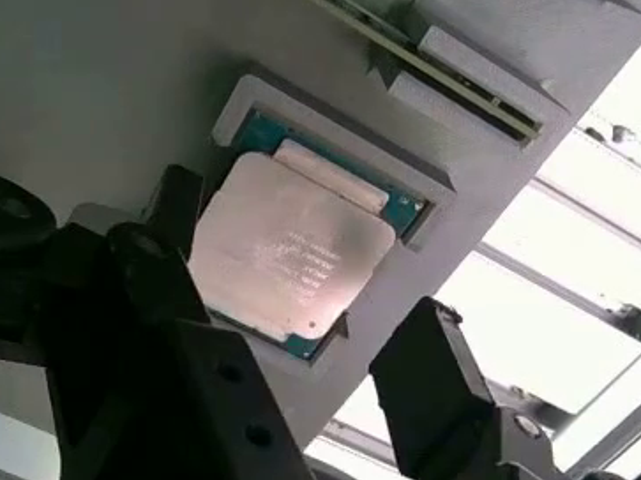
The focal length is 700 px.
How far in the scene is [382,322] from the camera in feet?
0.647

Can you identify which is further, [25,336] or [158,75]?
[158,75]

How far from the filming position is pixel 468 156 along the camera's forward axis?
175 millimetres

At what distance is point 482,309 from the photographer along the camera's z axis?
20.5 cm

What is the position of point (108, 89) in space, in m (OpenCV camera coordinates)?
(-0.050, -0.036, 0.165)

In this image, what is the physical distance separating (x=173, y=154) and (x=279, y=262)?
3.7 cm

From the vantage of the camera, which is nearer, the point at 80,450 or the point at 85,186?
the point at 80,450

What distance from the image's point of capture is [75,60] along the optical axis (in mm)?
161

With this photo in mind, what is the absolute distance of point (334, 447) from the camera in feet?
0.752

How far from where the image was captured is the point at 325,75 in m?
0.165

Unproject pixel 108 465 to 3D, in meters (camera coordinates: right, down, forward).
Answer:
(-0.028, 0.029, 0.087)

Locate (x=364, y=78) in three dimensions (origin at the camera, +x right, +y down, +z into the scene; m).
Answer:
(0.010, -0.037, 0.166)

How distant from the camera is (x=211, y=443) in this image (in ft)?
0.234

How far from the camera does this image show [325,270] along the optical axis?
17.2 centimetres

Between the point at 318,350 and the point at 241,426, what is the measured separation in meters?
0.113

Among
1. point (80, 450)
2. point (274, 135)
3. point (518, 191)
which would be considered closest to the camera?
point (80, 450)

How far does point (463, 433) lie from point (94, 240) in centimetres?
7.1

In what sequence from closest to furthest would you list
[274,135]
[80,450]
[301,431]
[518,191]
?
[80,450] < [274,135] < [518,191] < [301,431]

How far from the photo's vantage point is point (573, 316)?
20.7 cm

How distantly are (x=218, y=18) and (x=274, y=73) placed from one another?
0.057 feet

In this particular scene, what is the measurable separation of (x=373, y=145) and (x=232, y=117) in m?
0.033

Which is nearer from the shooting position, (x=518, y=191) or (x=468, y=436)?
(x=468, y=436)

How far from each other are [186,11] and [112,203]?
0.170ft
